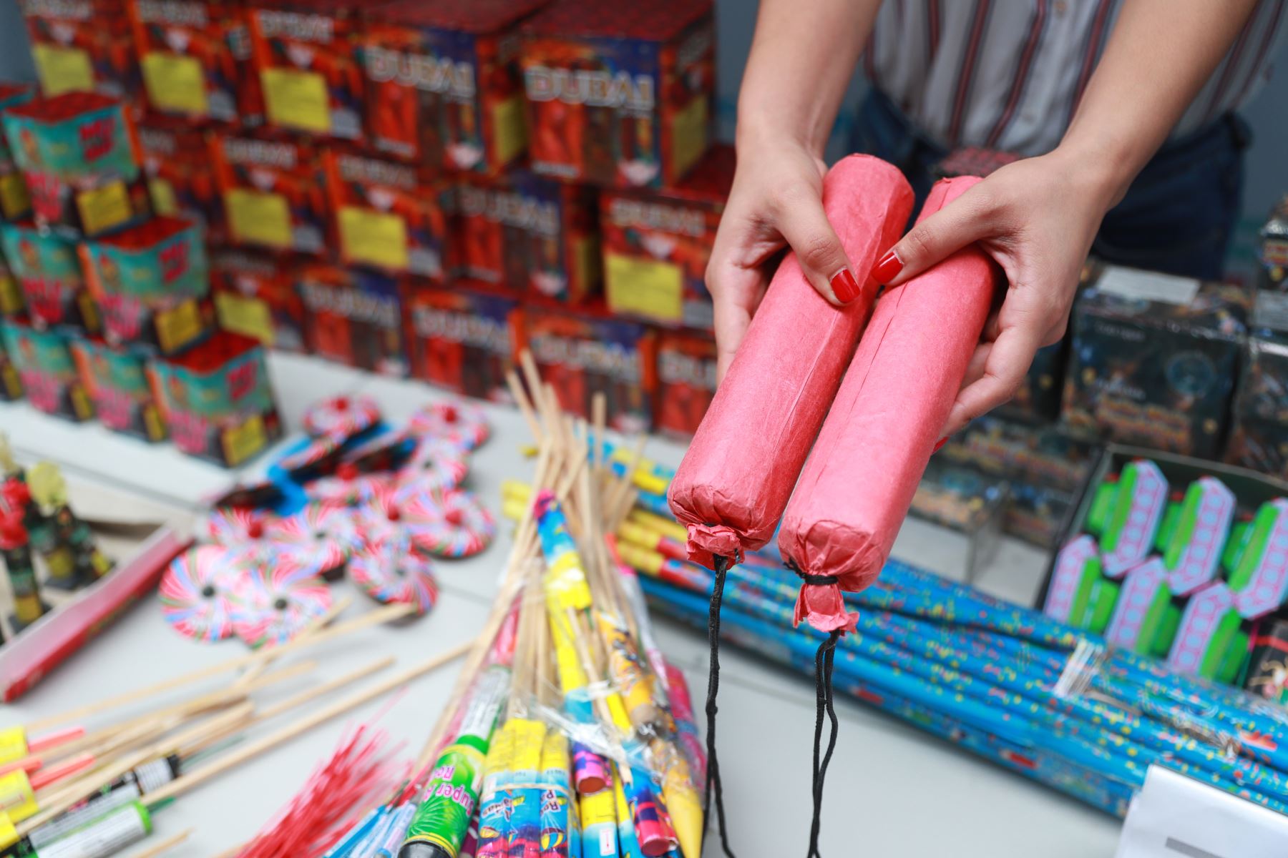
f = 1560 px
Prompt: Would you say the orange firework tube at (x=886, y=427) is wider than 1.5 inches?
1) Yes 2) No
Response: 1

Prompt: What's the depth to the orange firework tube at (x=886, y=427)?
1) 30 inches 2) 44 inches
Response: 1

